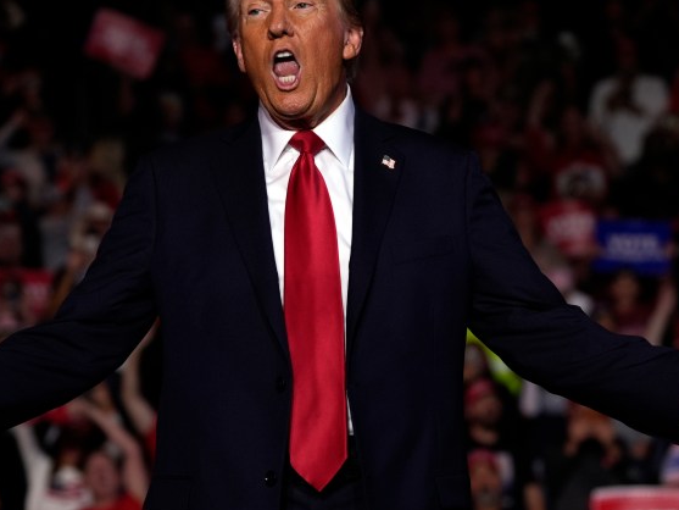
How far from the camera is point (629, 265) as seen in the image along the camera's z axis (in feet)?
64.3

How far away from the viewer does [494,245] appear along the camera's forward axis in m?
6.16

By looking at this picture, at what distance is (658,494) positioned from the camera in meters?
15.3

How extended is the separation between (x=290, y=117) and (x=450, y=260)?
338 millimetres

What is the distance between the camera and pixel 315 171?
611 cm

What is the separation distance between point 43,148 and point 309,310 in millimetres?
14988

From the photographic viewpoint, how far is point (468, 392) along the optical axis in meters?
16.7

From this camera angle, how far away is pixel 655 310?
19.0 m

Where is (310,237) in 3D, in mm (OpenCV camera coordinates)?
(-44, -27, 5970)

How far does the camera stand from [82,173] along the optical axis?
2029 centimetres

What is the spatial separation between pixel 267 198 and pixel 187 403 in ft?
1.30

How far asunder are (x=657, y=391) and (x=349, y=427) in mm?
488

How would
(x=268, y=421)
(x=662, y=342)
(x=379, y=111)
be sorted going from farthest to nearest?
(x=379, y=111) > (x=662, y=342) > (x=268, y=421)

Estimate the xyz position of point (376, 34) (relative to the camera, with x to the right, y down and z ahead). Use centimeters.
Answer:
(22, -130, 2342)

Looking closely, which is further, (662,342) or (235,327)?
(662,342)

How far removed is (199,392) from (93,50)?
16.3 metres

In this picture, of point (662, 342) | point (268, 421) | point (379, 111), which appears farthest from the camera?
point (379, 111)

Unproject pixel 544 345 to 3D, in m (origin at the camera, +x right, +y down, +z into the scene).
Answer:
(0.32, 0.14, 6.15)

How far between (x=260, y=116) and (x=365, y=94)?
1639cm

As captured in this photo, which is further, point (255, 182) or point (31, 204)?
point (31, 204)

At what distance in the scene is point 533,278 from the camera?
20.1 feet

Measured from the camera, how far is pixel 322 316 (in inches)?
233
